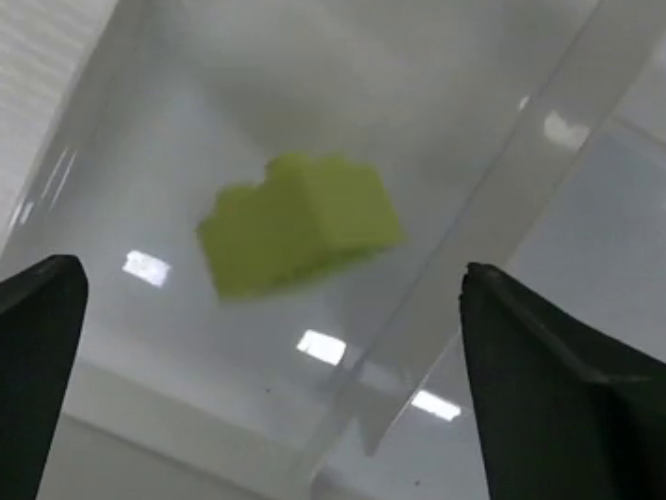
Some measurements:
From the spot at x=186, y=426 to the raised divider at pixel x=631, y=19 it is 17.5 centimetres.
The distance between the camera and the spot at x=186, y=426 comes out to 23.6 centimetres.
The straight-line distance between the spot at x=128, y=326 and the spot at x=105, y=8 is 9.3 centimetres.
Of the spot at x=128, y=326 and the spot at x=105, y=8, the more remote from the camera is the spot at x=128, y=326.
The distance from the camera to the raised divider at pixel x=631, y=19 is 18.8 centimetres.
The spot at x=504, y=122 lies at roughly 20.0 centimetres from the camera.
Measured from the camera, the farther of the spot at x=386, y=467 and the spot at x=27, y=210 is the spot at x=386, y=467.
